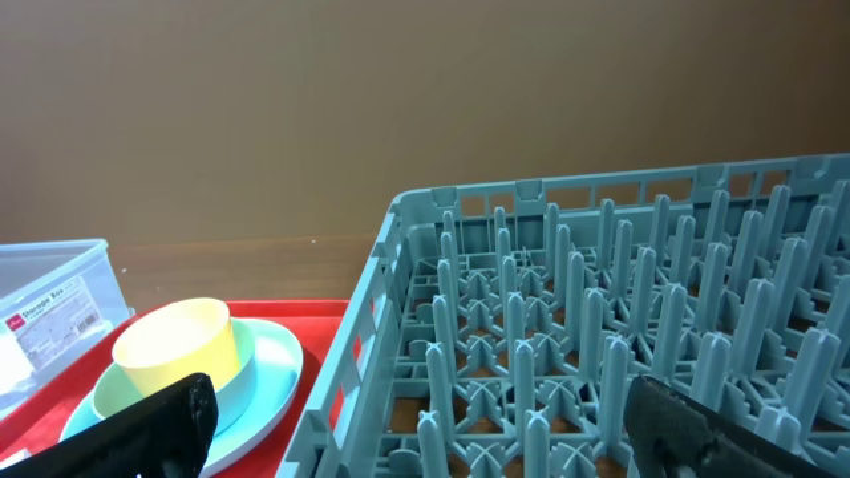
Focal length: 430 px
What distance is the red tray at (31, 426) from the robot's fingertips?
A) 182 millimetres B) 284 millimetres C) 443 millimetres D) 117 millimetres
C
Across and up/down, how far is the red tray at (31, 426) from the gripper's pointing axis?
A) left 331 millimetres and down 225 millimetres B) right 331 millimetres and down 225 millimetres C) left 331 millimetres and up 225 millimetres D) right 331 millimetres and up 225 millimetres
A
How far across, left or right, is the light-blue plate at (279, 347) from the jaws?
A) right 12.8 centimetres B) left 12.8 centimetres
B
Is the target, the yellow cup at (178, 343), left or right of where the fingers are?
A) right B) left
B
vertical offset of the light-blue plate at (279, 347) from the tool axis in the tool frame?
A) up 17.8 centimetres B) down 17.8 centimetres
B
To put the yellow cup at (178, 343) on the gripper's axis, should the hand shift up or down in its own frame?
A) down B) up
A
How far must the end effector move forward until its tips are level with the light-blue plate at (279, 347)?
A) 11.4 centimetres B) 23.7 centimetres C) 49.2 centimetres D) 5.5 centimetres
B
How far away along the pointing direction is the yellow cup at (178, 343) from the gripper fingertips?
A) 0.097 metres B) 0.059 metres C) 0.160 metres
C
